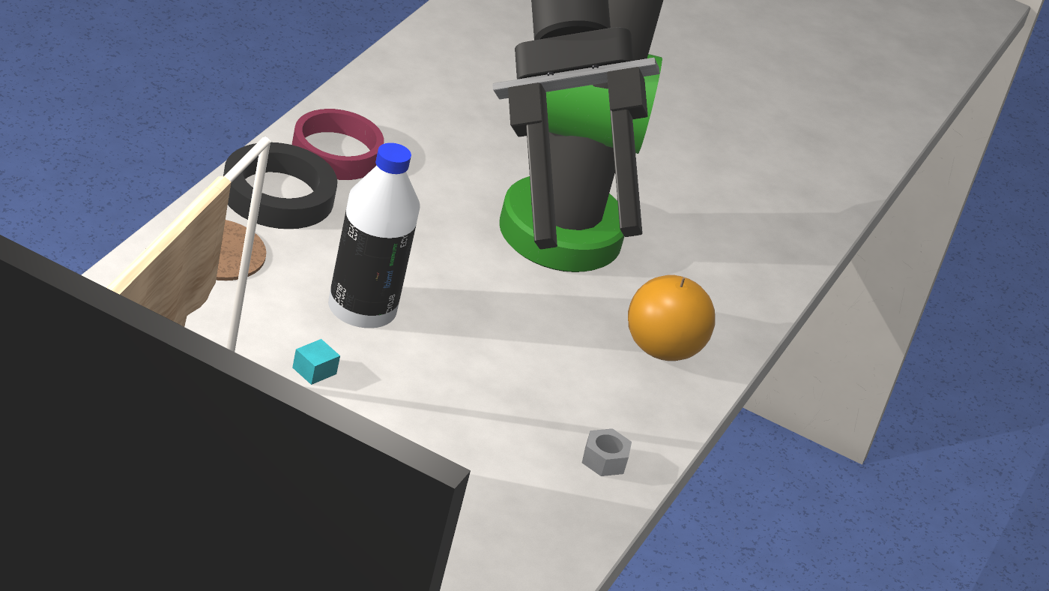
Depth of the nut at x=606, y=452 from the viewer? 6.9 feet.
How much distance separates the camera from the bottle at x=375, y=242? 7.0 feet.
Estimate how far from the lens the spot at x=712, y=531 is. 10.7 feet.
